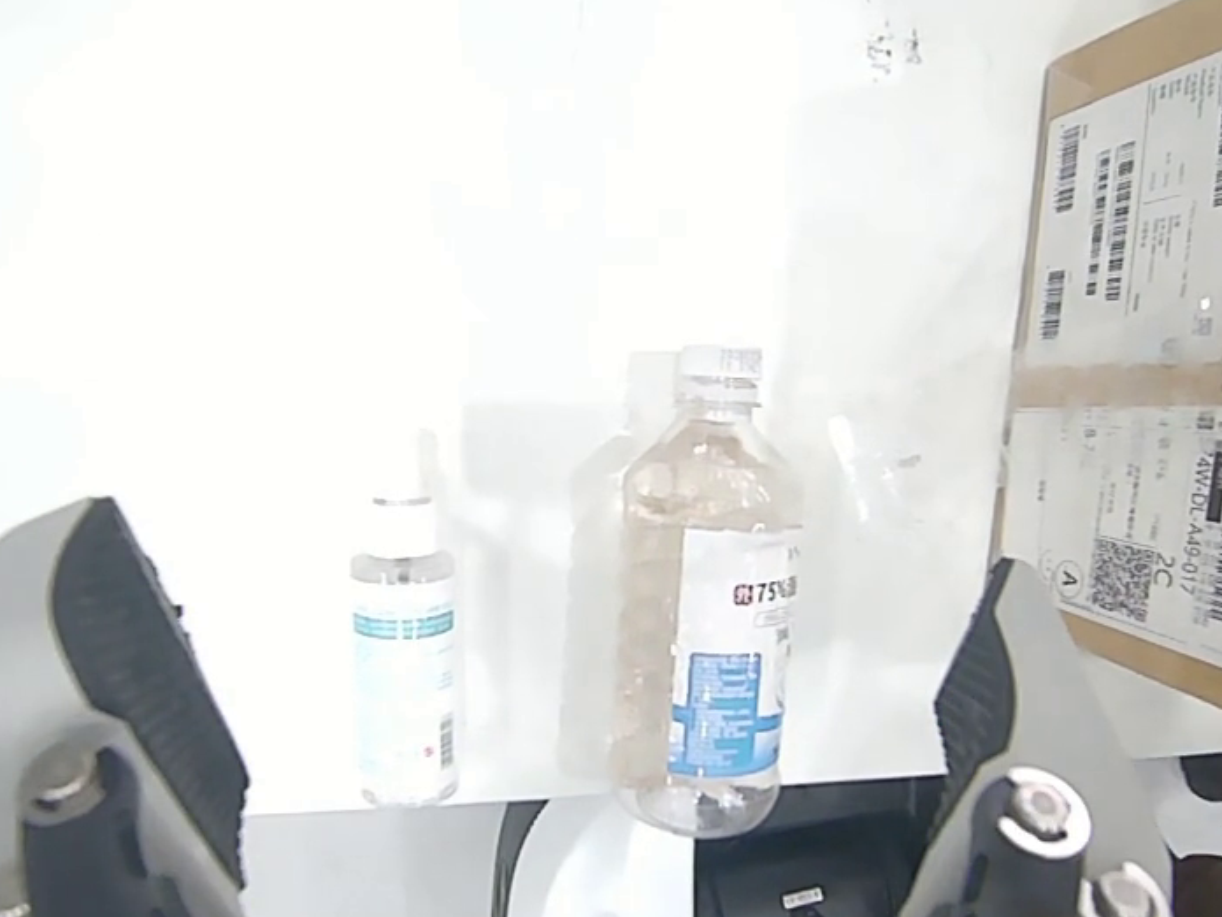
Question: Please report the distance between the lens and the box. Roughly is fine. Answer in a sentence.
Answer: From the look of it, the box is 0.26 meters from the camera.

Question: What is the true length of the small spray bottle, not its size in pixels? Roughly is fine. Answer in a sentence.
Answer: Physically, the small spray bottle is about 0.13 meters in length.

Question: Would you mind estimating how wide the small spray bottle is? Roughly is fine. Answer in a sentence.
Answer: A gripper closing on the small spray bottle needs an opening of about 0.04 meters.

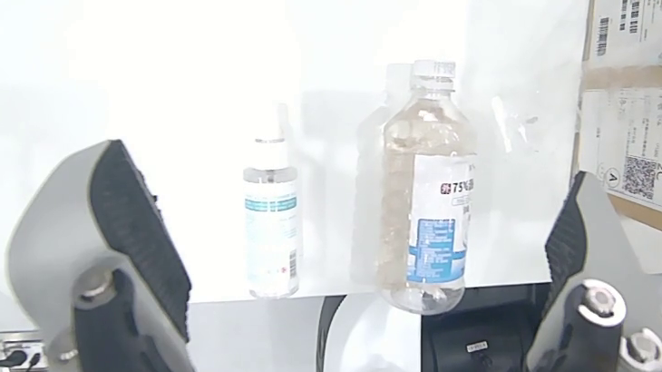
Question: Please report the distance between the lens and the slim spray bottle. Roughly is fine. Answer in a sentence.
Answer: From the look of it, the slim spray bottle is 0.30 meters from the camera.

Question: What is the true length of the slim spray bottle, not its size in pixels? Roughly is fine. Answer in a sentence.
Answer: Physically, the slim spray bottle is about 0.12 meters in length.

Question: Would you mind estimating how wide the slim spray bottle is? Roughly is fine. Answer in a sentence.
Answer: A gripper closing on the slim spray bottle needs an opening of about 0.04 meters.

